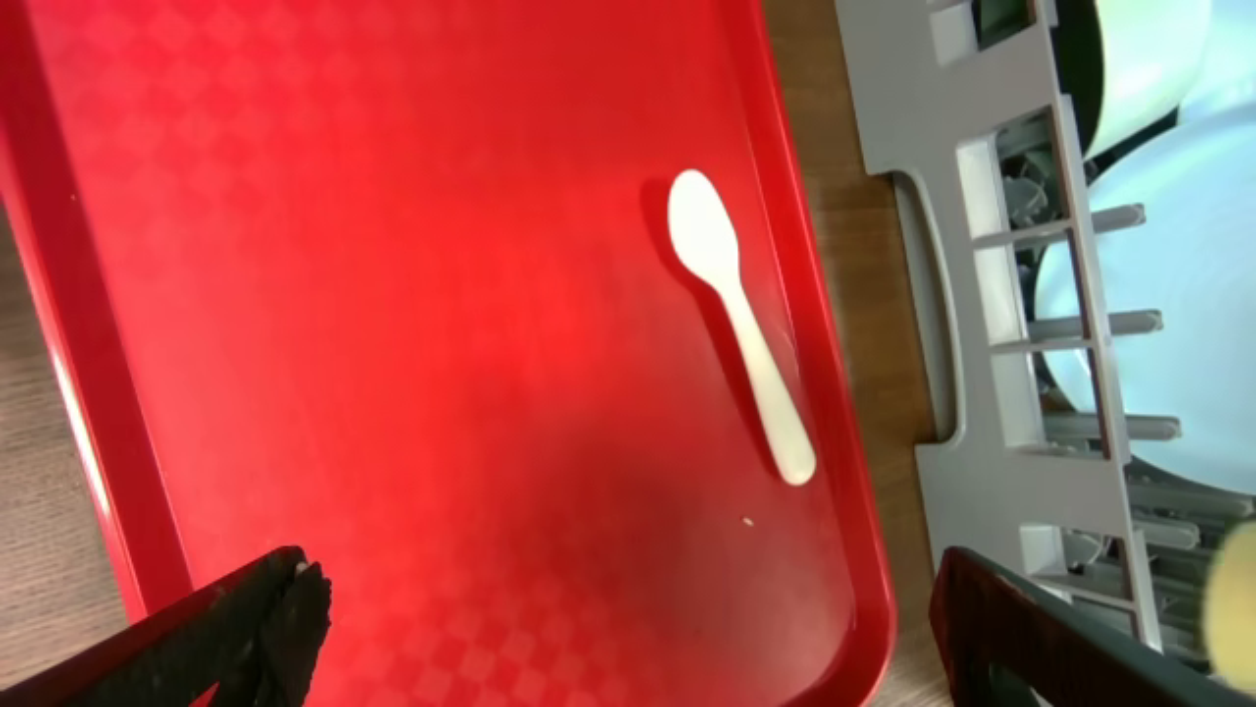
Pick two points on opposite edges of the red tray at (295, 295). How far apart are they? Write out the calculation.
True size ~ 30.8 cm
Edges: (50, 353), (838, 353)
Apparent size = 838 - 50 = 788 px
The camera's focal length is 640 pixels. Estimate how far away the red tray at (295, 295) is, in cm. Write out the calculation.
Distance from the camera = focal length * true size / apparent size = 640 * 30.8 / 788 = 25.0 cm
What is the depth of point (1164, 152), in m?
0.32
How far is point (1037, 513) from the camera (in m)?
0.30
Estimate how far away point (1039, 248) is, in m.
0.30
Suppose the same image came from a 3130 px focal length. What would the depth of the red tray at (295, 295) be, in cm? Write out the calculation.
Distance from the camera = focal length * true size / apparent size = 3130 * 30.8 / 788 = 122.3 cm
